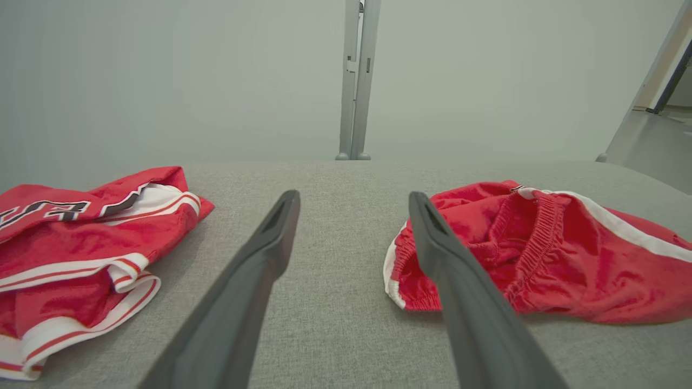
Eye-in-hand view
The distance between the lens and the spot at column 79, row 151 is 643 mm.
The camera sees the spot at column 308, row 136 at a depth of 743 mm.
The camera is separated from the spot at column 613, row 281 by 226 mm.
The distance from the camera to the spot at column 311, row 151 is 767 mm.
